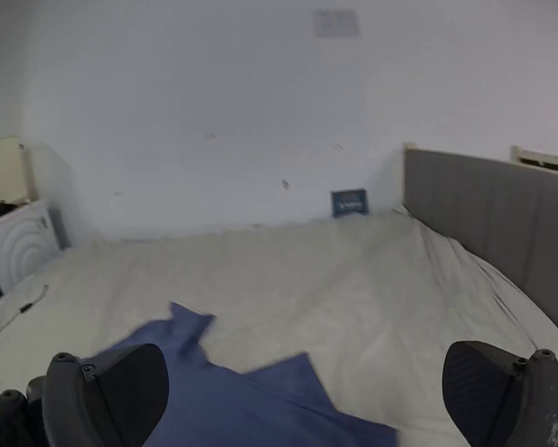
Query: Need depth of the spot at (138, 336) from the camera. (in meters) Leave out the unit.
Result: 0.500
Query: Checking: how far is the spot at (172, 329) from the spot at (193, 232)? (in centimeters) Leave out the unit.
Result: 84.9
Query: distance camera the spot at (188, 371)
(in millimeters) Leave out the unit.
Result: 417
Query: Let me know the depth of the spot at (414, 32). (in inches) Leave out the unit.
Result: 36.4
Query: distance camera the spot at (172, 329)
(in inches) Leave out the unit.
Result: 20.9
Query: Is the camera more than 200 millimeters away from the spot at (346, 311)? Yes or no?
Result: Yes
